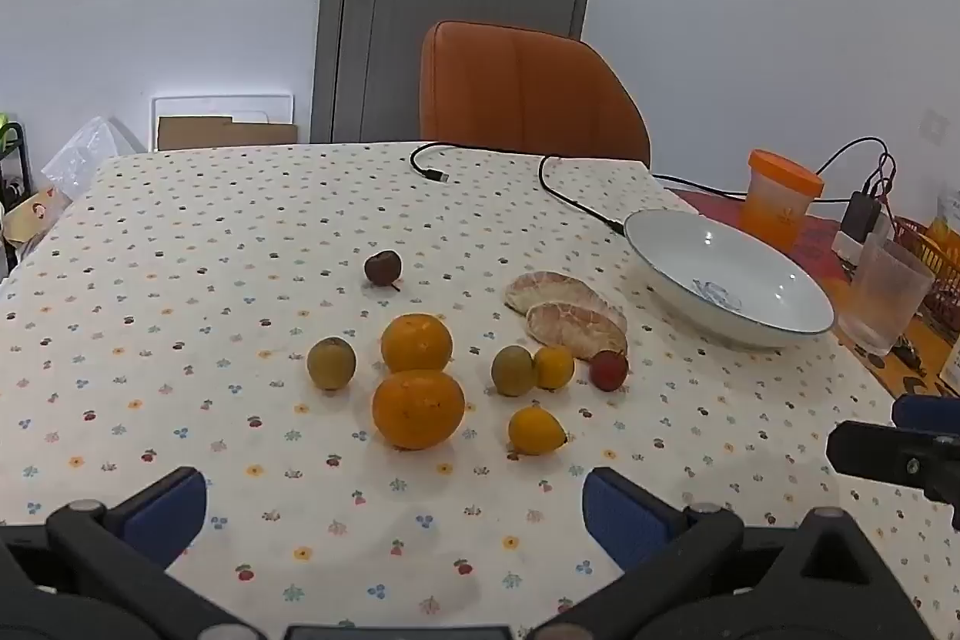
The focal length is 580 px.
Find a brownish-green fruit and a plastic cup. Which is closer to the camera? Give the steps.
Brownish-green fruit: pixel (332, 359), depth: about 29.2 cm
Plastic cup: pixel (888, 289), depth: about 38.2 cm
Depths: 29.2 < 38.2
Closer to the camera: brownish-green fruit
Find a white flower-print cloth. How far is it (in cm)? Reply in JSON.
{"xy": [148, 341], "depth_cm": 31.6}
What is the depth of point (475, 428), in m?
0.29
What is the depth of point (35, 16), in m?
1.31
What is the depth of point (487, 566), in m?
0.22
